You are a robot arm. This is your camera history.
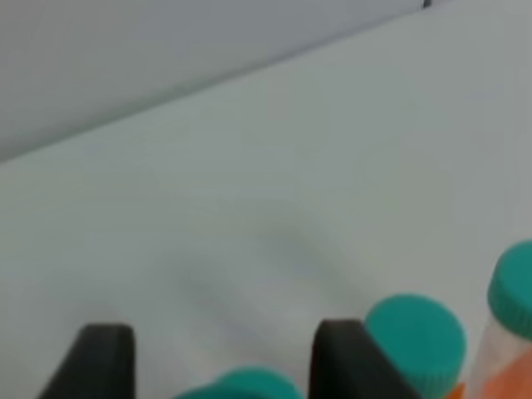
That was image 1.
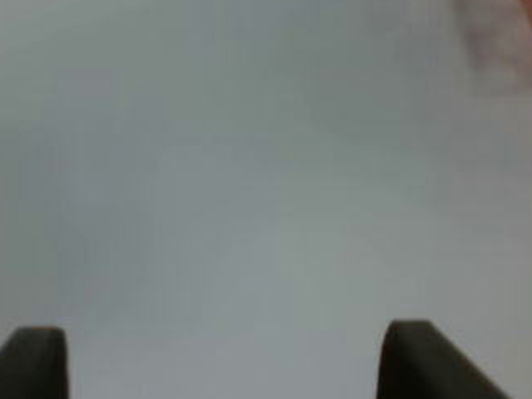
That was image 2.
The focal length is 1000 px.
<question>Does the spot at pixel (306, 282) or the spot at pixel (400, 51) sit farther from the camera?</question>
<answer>The spot at pixel (400, 51).</answer>
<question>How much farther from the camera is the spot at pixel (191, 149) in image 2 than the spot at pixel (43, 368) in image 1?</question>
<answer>6.0 centimetres.</answer>
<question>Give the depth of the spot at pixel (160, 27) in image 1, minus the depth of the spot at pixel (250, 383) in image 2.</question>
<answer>10.3 centimetres.</answer>
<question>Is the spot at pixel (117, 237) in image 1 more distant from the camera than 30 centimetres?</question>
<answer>Yep.</answer>
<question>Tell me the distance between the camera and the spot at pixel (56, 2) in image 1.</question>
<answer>41.9 centimetres.</answer>
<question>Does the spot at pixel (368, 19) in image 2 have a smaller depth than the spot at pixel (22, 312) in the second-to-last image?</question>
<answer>Nope.</answer>
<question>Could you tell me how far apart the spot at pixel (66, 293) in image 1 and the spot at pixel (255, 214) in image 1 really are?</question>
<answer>8.9 centimetres.</answer>
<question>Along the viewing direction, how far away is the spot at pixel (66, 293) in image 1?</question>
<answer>38.4 centimetres.</answer>
